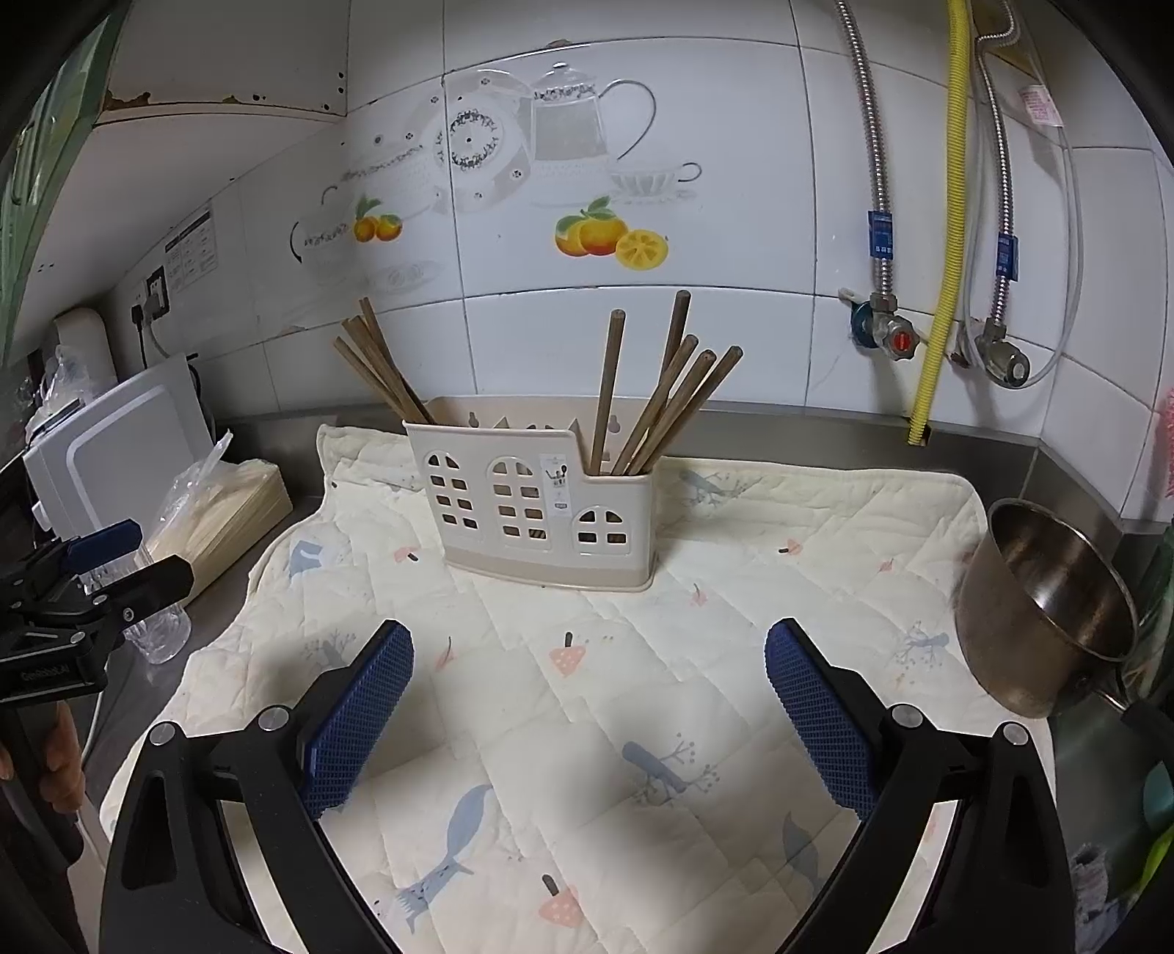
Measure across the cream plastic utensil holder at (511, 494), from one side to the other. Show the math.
Physical span: about 15.3 cm
Opposite edges: (528, 581), (530, 397)
Span in the image = sqrt((530 - 528)^2 + (581 - 397)^2) = 184 px
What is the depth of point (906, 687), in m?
0.241
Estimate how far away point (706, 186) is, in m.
0.305
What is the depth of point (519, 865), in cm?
17.9
